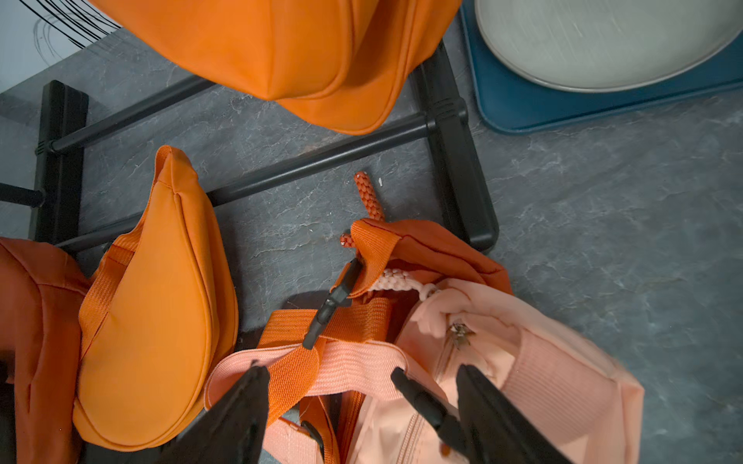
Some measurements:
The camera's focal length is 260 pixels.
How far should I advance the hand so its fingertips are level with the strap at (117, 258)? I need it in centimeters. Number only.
21.8
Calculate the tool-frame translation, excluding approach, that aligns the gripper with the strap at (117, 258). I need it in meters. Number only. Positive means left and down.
[+0.320, +0.090]
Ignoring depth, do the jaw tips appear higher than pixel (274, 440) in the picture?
yes
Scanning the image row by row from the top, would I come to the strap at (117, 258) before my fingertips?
yes
